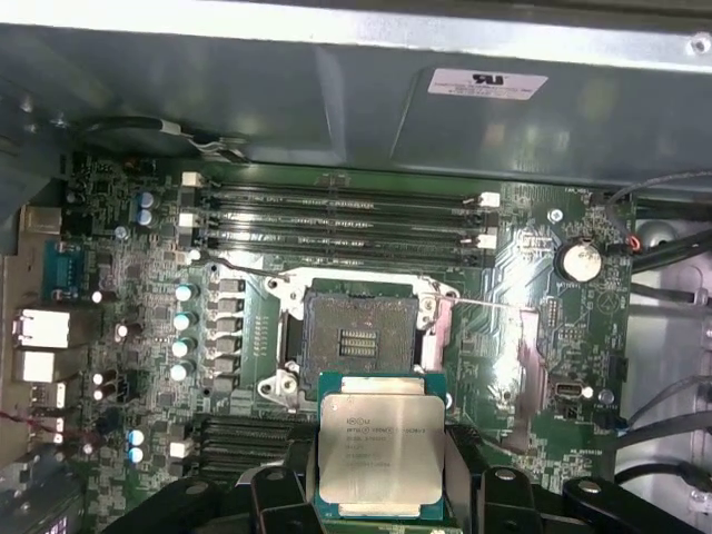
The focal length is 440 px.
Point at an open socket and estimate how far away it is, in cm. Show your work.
Pixel: (357, 334)
Endpoints: (278, 337), (445, 347)
Size in the image = sqrt((445 - 278)**2 + (347 - 337)**2) = 167 px
Physical size ~ 8.8 cm
Depth = focal length * physical size / size in the image = 440 * 8.8 / 167 = 23.2 cm
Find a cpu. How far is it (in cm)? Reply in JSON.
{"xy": [382, 446], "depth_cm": 14.6}
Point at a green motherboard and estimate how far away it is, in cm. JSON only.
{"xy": [523, 368], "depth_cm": 23.7}
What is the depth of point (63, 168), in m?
0.20
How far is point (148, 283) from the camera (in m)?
0.24
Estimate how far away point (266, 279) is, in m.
0.23
